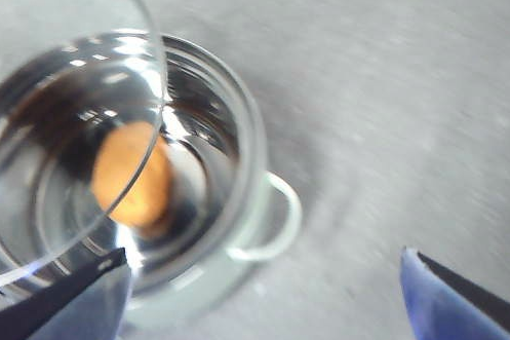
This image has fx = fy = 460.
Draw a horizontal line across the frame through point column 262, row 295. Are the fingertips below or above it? above
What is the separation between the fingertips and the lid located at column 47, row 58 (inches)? 13.5
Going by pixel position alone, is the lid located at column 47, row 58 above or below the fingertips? above
